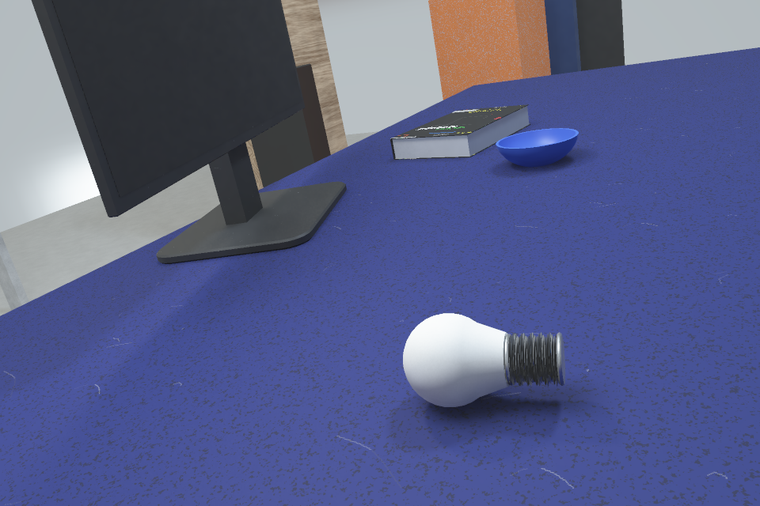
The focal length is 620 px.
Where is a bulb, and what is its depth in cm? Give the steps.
Position in the image: (476, 360)
Edge pixels: (403, 360), (564, 360)
Span in pixels = 564 - 403 = 161 px
Real span: about 7.5 cm
Distance = focal length * real span / span in pixels = 620 * 7.5 / 161 = 28.9 cm
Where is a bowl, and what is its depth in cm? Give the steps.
Position in the image: (537, 152)
Edge pixels: (502, 154), (575, 141)
Span in pixels = sqrt((575 - 502)^2 + (154 - 141)^2) = 74 px
Real span: about 8.1 cm
Distance = focal length * real span / span in pixels = 620 * 8.1 / 74 = 67.9 cm
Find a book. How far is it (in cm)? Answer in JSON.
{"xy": [460, 133], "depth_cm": 83.4}
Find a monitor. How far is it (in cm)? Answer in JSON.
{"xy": [185, 111], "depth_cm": 56.3}
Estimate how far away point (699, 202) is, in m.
0.516
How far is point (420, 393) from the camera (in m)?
0.302
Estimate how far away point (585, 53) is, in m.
3.379
